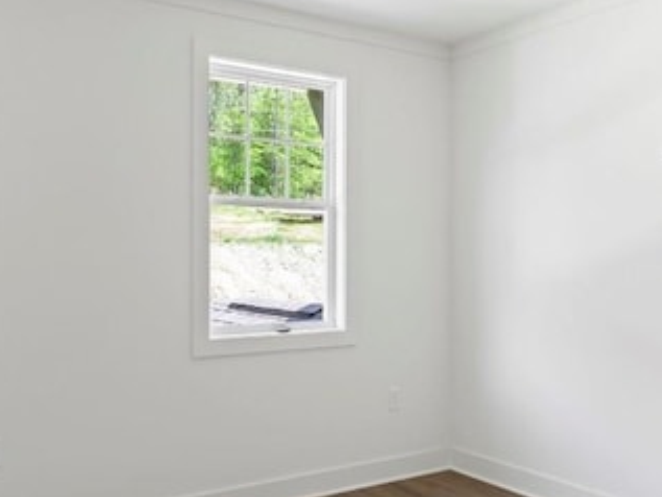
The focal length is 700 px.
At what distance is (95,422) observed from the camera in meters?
3.17

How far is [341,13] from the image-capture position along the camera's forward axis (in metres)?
3.87

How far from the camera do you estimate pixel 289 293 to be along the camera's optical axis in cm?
400

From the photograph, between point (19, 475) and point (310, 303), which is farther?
point (310, 303)

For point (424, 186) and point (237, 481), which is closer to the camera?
point (237, 481)

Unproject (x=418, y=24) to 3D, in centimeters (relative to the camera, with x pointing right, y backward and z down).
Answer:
(49, -408, -128)

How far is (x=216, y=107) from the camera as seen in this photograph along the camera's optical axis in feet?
12.1

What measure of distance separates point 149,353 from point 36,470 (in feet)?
2.33

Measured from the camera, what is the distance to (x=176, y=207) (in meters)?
3.43

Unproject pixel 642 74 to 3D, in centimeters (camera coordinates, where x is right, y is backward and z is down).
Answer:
(147, -346, -83)

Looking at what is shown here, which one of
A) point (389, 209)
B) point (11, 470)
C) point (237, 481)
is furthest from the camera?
point (389, 209)

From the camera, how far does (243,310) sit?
382 centimetres

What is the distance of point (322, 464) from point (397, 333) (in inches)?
35.6

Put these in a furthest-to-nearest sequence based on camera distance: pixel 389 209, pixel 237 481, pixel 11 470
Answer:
pixel 389 209 > pixel 237 481 > pixel 11 470

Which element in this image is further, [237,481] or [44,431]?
[237,481]

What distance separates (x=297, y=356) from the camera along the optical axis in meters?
3.84

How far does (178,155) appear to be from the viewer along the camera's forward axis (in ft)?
11.3

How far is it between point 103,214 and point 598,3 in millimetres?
2647

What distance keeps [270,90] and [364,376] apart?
172cm

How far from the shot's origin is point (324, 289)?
4103mm

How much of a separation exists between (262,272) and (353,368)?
78 centimetres

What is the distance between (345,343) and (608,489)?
152 cm

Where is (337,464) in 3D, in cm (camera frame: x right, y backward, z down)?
(3, -396, 122)
